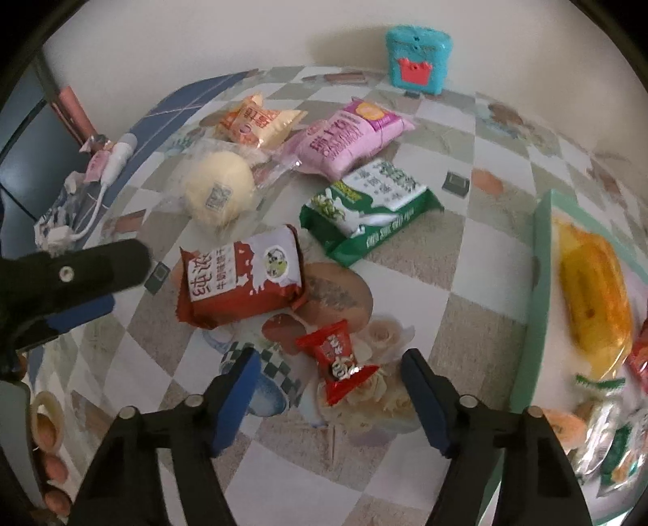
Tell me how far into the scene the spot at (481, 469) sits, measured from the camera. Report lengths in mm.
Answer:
Roughly 41 mm from the viewpoint.
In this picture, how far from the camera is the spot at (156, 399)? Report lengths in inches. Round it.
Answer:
Maybe 5 in.
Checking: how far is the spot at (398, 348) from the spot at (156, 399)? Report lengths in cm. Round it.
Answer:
About 16 cm apart.
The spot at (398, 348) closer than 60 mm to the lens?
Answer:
no
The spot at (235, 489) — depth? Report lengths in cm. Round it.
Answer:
10 cm.
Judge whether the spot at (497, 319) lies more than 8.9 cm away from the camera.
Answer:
yes
